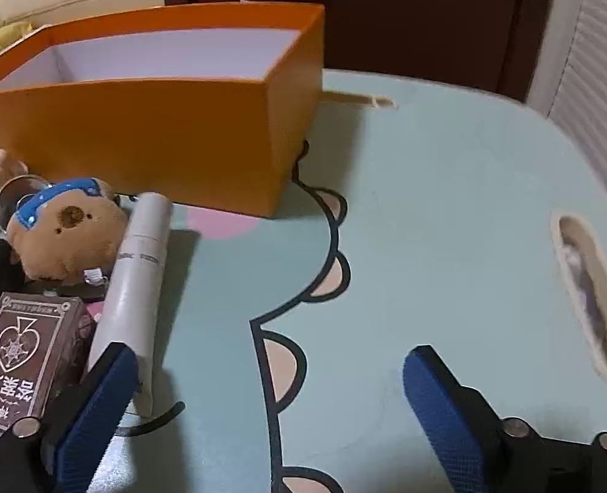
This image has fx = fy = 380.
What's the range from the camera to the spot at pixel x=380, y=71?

28.6in from the camera.

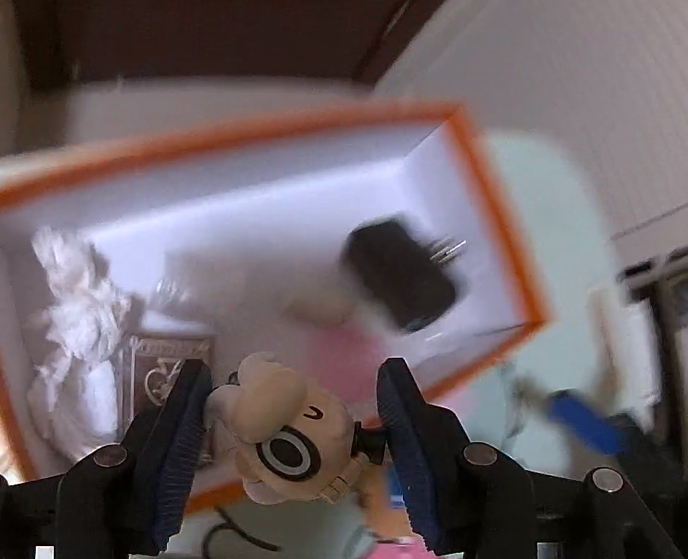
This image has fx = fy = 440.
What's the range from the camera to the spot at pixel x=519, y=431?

10.7in from the camera.

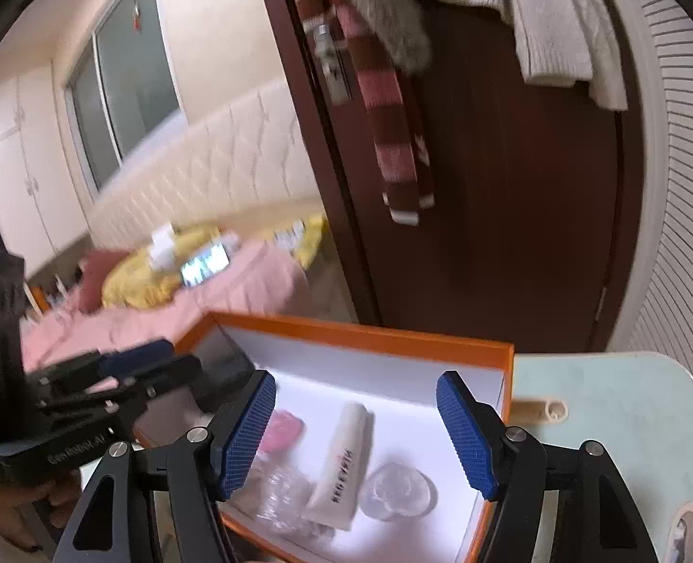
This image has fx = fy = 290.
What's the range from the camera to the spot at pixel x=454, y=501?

4.7in from the camera.

